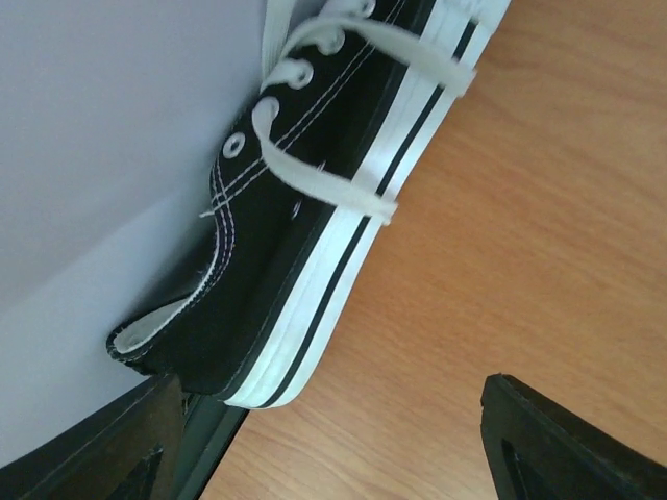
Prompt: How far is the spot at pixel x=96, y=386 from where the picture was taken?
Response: 179 millimetres.

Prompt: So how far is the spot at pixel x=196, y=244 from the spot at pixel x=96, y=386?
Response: 77 millimetres.

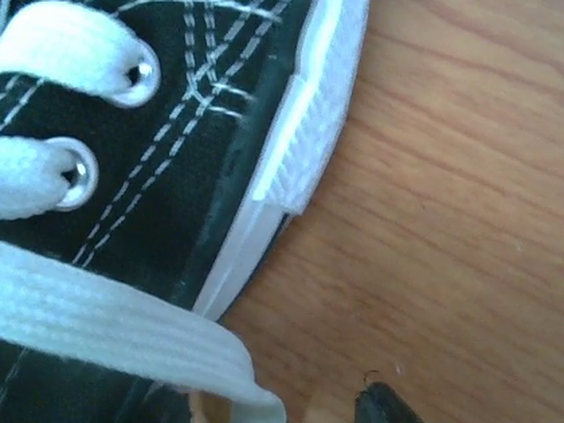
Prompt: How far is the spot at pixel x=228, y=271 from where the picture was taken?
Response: 86 millimetres.

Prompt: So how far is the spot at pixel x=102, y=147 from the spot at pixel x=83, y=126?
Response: 4 millimetres.

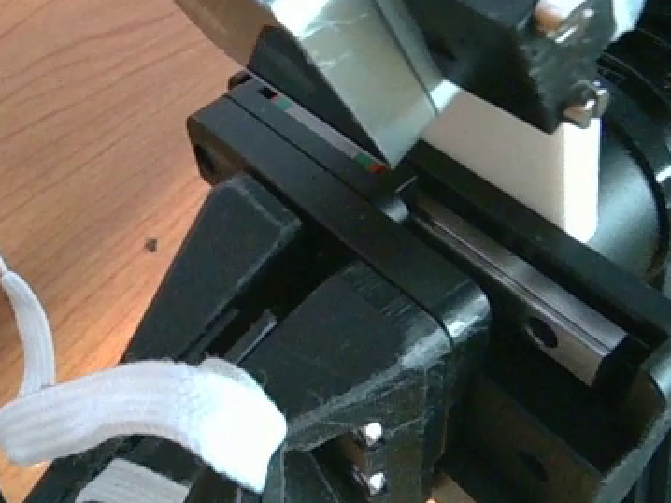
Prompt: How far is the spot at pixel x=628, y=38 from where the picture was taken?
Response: 158 millimetres.

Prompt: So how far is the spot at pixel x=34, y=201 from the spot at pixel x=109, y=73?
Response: 71 millimetres.

